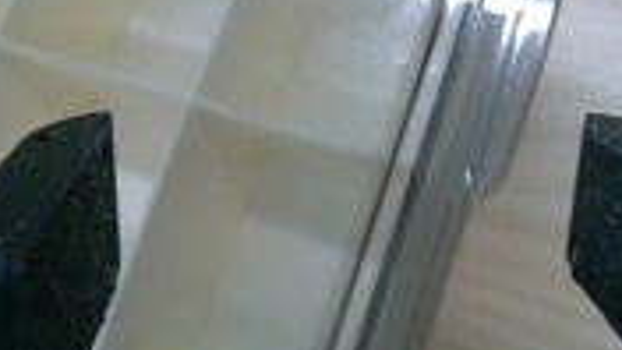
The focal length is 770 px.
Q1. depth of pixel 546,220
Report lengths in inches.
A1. Approximately 7.3 in.

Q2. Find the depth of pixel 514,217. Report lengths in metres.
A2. Approximately 0.187 m.

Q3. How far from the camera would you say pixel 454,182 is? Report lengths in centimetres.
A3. Approximately 12.1 cm.

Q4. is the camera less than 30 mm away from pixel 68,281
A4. No.

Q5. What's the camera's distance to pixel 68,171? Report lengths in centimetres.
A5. Approximately 8.0 cm.

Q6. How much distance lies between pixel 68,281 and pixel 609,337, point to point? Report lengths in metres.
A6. Approximately 0.137 m.

